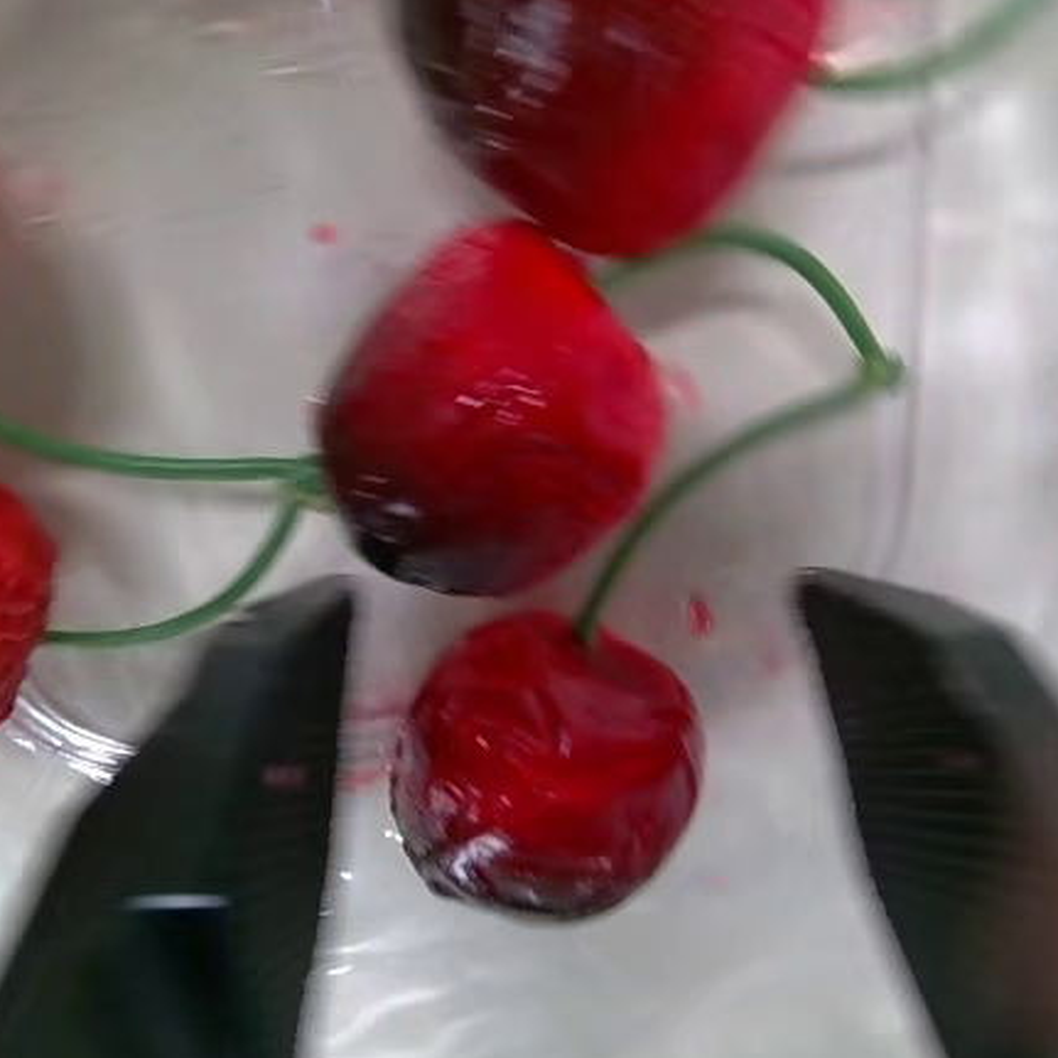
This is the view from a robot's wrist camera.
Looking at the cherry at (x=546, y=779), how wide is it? 3.2 centimetres
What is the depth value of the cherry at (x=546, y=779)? 9.5 centimetres
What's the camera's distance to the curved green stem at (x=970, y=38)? 9.4 centimetres
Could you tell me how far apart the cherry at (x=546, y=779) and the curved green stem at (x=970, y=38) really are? 8.4 centimetres
